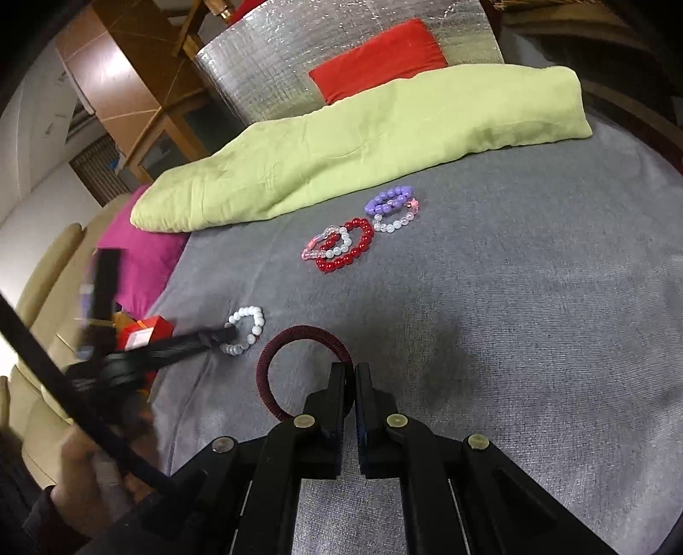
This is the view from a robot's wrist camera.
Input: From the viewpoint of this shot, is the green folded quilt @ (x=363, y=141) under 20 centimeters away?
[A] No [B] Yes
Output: A
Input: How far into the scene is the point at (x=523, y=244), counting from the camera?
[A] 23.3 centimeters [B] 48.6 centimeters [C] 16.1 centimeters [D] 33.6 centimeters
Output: C
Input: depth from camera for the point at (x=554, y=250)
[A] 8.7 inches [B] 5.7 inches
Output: B
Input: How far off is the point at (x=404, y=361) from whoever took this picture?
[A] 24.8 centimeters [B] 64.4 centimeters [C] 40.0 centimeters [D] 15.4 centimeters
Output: D
